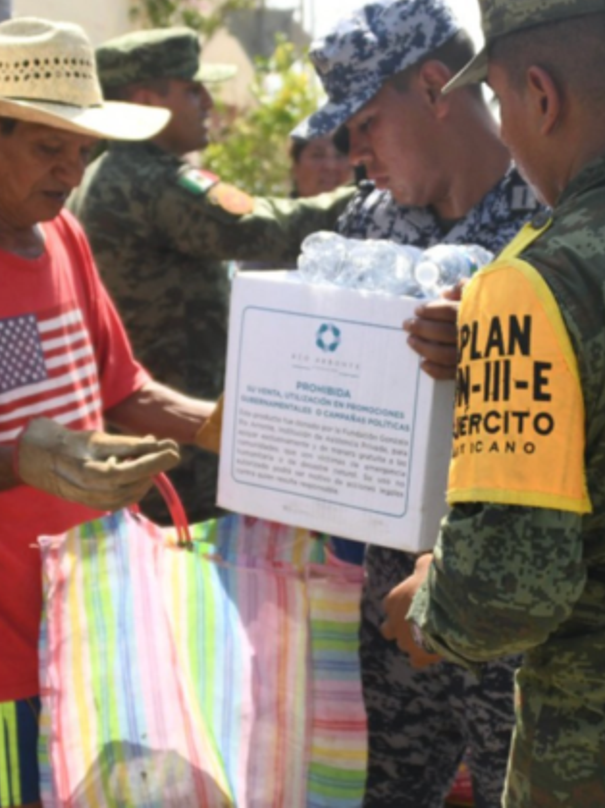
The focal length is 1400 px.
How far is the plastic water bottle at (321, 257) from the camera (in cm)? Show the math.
Edge pixels: (328, 231), (317, 282)
Actual size ~ 9.1 cm
Size in pixels = sqrt((328 - 317)**2 + (282 - 231)**2) = 52 px
Distance = focal length * actual size / size in pixels = 1400 * 9.1 / 52 = 245.0 cm
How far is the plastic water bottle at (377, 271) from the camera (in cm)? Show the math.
Edge pixels: (347, 259), (420, 259)
Actual size ~ 12.4 cm
Size in pixels = 420 - 347 = 73 px
Distance = focal length * actual size / size in pixels = 1400 * 12.4 / 73 = 237.8 cm
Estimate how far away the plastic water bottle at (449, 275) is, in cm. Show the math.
Edge pixels: (419, 295), (489, 251)
Actual size ~ 13.9 cm
Size in pixels = sqrt((489 - 419)**2 + (295 - 251)**2) = 83 px
Distance = focal length * actual size / size in pixels = 1400 * 13.9 / 83 = 234.5 cm
